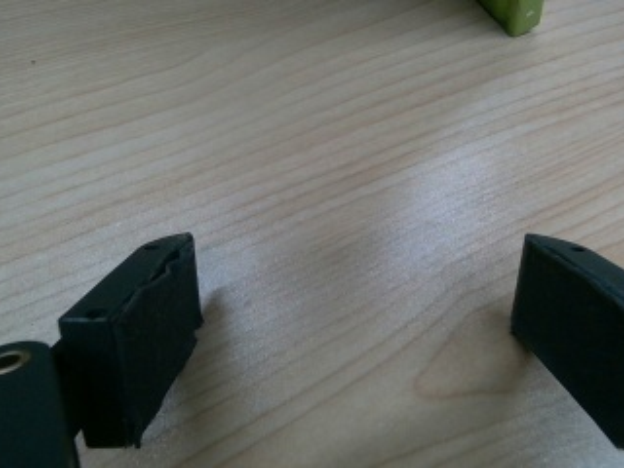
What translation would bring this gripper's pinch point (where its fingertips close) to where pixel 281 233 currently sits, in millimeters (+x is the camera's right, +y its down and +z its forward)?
(-19, -8, 1)

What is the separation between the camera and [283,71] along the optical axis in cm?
14.5

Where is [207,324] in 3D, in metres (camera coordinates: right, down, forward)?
(-0.025, 0.022, 0.102)

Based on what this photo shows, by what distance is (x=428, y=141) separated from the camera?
12.9 cm

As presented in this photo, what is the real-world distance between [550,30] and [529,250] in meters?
0.115

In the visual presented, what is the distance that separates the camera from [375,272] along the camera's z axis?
108 mm

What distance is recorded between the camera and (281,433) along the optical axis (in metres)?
0.090

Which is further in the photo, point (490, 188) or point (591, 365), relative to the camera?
point (490, 188)

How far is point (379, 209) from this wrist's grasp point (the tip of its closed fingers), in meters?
0.017

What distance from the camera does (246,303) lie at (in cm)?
10.5

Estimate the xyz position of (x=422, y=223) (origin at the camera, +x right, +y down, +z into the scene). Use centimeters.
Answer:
(3.0, -0.3, 11.5)

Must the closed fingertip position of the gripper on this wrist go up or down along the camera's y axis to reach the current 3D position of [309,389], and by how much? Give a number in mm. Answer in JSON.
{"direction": "down", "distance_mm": 27}

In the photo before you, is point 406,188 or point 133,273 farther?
point 406,188

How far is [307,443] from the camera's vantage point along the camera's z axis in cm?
8.9

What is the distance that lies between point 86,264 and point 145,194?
0.081 feet

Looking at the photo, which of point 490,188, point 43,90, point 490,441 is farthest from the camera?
point 43,90

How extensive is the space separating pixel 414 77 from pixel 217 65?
6.8 centimetres

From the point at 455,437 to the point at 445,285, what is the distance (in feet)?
0.114

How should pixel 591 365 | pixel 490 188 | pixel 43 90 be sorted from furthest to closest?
pixel 43 90
pixel 490 188
pixel 591 365

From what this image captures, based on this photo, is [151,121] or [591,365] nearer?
[591,365]

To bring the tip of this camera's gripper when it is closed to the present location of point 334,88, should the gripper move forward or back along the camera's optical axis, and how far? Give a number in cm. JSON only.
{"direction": "forward", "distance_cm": 2.7}

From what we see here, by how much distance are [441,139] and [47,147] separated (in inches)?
4.77

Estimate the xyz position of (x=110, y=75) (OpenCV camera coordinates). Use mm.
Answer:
(-69, -55, 145)

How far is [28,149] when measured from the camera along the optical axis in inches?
5.11

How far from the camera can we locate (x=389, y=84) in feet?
0.463

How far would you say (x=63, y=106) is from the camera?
5.45 inches

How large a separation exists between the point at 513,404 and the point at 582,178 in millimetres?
70
